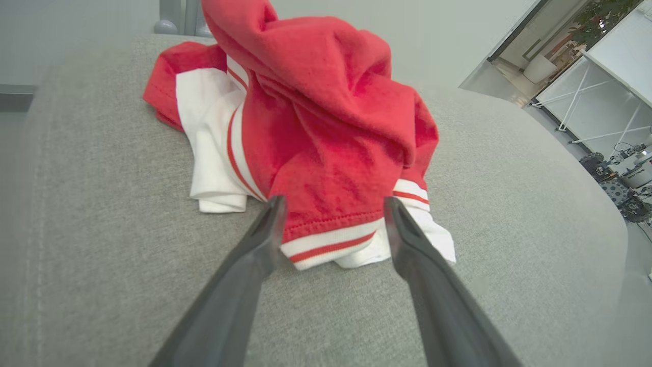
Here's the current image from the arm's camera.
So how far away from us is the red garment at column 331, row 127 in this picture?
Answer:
12 cm
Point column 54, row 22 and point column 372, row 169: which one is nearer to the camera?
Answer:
Point column 372, row 169
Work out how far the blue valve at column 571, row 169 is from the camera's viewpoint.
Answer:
No blue valve in view, so I can't say.
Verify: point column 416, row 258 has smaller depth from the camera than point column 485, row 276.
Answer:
Yes
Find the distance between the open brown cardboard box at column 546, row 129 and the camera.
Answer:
I'd need a view that shows the open brown cardboard box, and this one doesn't.
